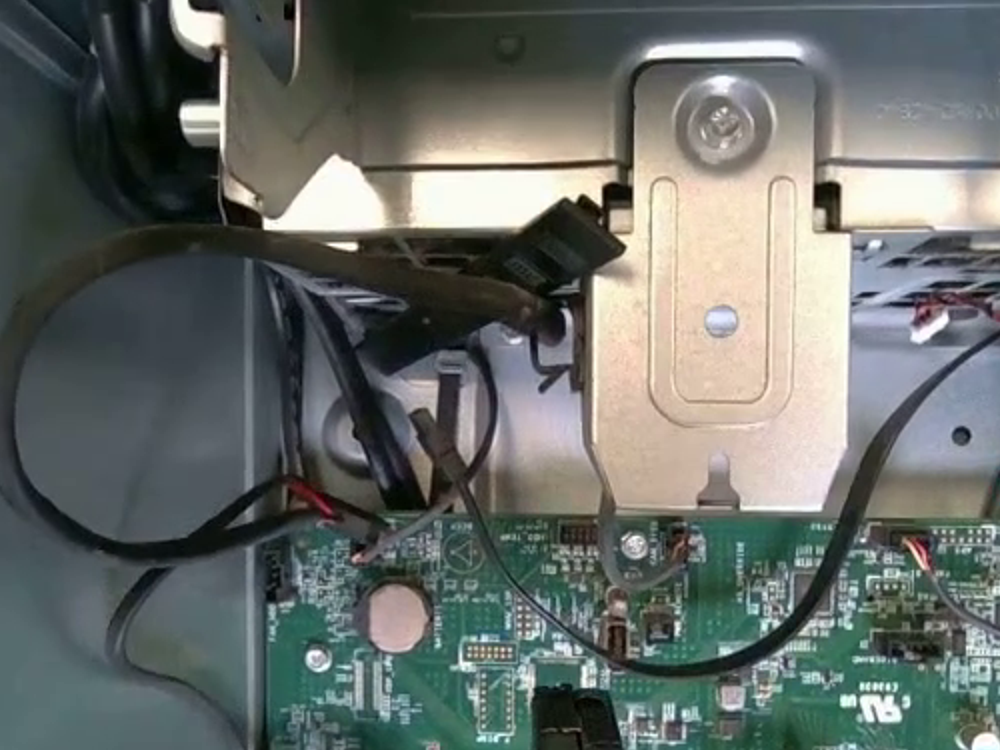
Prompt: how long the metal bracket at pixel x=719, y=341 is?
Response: 8.3 centimeters

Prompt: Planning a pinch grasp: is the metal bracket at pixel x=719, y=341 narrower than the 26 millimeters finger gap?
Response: No

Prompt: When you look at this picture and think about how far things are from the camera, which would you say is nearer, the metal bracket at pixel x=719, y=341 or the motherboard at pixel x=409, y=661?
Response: The metal bracket

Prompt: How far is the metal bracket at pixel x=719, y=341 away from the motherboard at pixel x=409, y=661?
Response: 13.8 centimeters

